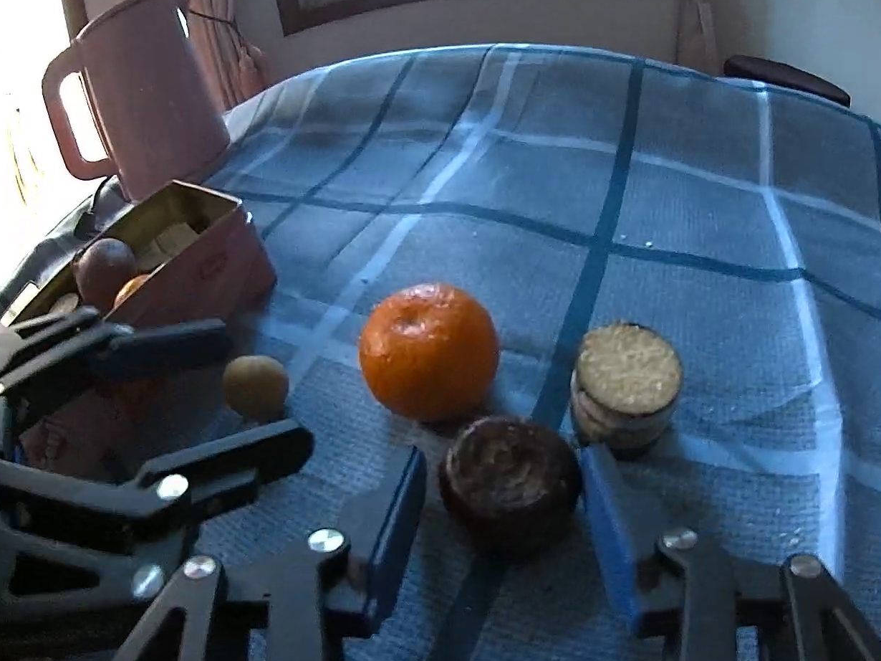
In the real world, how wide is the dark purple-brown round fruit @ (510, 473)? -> My estimate is 3.5 centimetres.
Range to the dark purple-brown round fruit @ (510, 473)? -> 10.9 centimetres from the camera.
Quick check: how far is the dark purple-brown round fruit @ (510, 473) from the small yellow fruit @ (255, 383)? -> Around 9.8 centimetres, point to point.
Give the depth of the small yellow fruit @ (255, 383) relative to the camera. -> Roughly 14.1 centimetres from the viewpoint.
